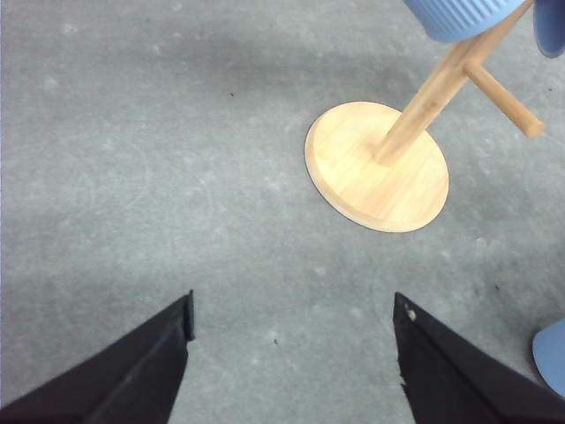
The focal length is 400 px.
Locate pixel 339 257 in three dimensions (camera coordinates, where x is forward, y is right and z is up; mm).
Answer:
(351, 40, -40)

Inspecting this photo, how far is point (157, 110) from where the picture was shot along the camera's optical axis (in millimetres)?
376

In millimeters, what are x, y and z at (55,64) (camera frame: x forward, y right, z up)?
(370, -219, 135)

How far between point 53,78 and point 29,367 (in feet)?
0.818

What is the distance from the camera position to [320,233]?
0.358 metres

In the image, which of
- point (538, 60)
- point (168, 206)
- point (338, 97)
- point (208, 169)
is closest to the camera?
point (168, 206)

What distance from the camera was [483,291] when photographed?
0.374 meters

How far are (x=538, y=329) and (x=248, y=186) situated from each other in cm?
29.5

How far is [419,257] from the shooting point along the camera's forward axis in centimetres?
37.4

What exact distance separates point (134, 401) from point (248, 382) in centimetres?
21.1

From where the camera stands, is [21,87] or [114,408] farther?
[21,87]

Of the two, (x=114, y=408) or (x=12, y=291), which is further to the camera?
(x=12, y=291)

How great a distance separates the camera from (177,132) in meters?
0.370

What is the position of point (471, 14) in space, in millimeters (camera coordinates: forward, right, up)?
(215, 95, 105)

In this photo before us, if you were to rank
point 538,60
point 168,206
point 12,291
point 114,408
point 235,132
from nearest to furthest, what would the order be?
1. point 114,408
2. point 12,291
3. point 168,206
4. point 235,132
5. point 538,60

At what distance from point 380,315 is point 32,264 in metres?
0.266

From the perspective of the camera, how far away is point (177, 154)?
359 millimetres

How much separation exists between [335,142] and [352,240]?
10.2 centimetres

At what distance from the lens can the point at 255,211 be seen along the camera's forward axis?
1.153ft

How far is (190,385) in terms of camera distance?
27.3 centimetres

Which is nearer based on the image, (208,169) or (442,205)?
(208,169)

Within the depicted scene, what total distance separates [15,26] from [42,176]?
0.175m

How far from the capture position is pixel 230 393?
277 mm
